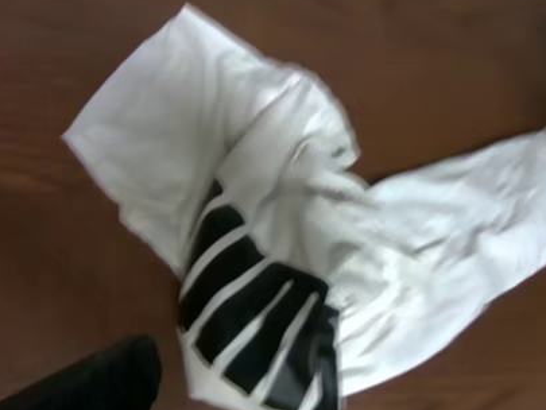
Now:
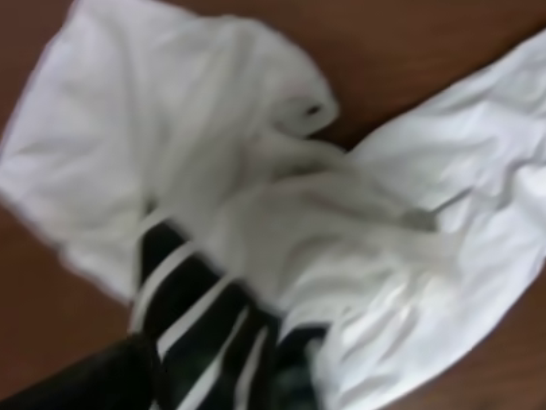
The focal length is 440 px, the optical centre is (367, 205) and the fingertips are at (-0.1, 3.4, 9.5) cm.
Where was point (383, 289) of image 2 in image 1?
[382, 294]
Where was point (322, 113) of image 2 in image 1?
[345, 157]
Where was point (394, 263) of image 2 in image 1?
[393, 276]
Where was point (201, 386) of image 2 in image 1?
[245, 334]
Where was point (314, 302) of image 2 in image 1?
[342, 288]
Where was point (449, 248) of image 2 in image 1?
[428, 277]
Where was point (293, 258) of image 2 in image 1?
[333, 252]
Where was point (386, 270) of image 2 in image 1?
[386, 281]
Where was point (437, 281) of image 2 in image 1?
[420, 297]
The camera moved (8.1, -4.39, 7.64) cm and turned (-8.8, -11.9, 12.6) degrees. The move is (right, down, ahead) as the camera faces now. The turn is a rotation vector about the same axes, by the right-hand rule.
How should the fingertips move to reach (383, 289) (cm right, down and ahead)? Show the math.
In image 1: (382, 294)
Lens distortion: small
Without the rotation = (382, 294) rotated by (8.8, 11.9, -12.6) degrees = (486, 212)
Parallax in x = 486 − 383 = 103 px
Pixels from centre = 486 − 367 = 119 px
Depth = (focal length × move right − pixels from centre × move ahead) / parallax = (440 × 8.1 − 119 × 7.64) / 103 = (3564 − 909.16) / 103 = 2654.84 / 103 = 25.8 cm
Right of the camera = (x − centre x) × depth / focal length = (383 − 367) × 25.8 / 440 = 0.9 cm
Down from the camera = (y − centre y) × depth / focal length = (289 − 205) × 25.8 / 440 = 4.9 cm
From the fingertips = (right, down, depth) − fingertips = (0.9, 4.9, 25.8) − (-0.1, 3.4, 9.5) = (1.0, 1.5, 16.3) cm
Between the fingers? no
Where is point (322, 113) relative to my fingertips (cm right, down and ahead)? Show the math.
In image 1: (345, 157)
Lens distortion: small
Without the rotation = (345, 157) rotated by (8.8, 11.9, -12.6) degrees = (419, 82)
Parallax in x = 419 − 322 = 97 px
Pixels from centre = 419 − 367 = 52 px
Depth = (focal length × move right − pixels from centre × move ahead) / parallax = (440 × 8.1 − 52 × 7.64) / 97 = (3564 − 397.28) / 97 = 3166.72 / 97 = 32.6 cm
Right of the camera = (x − centre x) × depth / focal length = (322 − 367) × 32.6 / 440 = -3.3 cm
Down from the camera = (y − centre y) × depth / focal length = (113 − 205) × 32.6 / 440 = -6.8 cm
From the fingertips = (right, down, depth) − fingertips = (-3.3, -6.8, 32.6) − (-0.1, 3.4, 9.5) = (-3.2, -10.2, 23.1) cm
Between the fingers? no
